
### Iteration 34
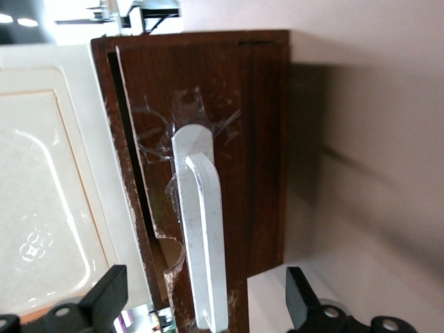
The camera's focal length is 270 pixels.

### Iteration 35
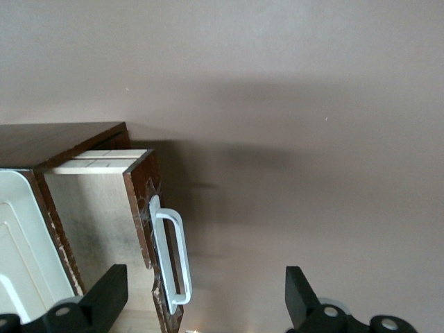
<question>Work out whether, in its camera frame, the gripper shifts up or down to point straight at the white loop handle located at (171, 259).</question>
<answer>Down.</answer>
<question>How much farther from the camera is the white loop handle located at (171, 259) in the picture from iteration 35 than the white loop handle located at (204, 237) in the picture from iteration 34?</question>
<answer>22.7 cm.</answer>
